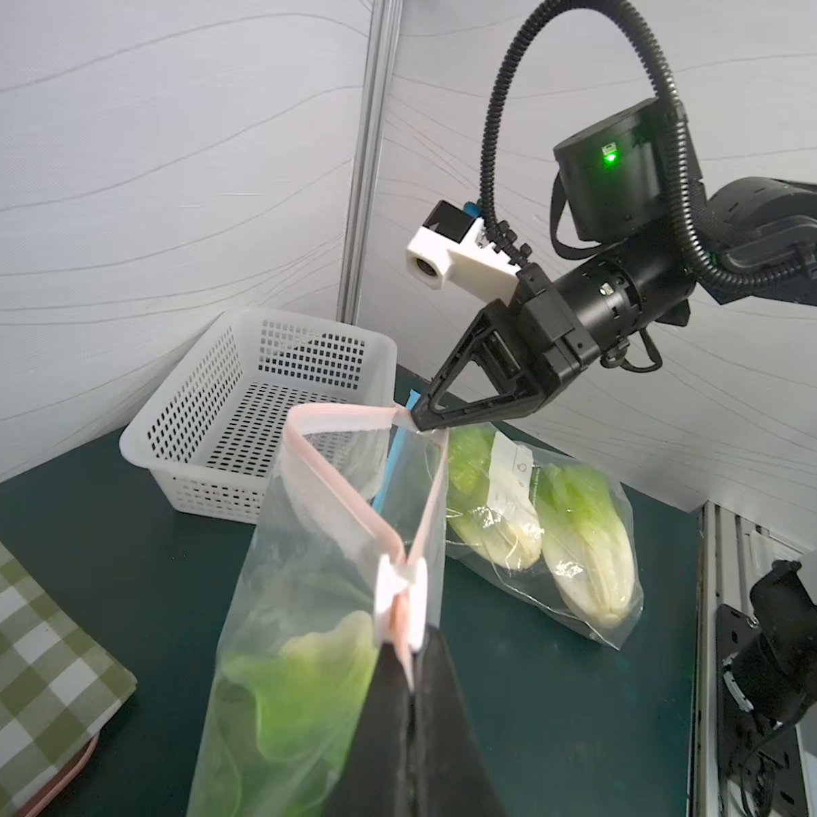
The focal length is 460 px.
Ignore everything else; how wide is the cabbage at (583, 546)?
Approx. 9.7 centimetres

Let me know the depth of the cabbage at (583, 546).
Approx. 49.9 centimetres

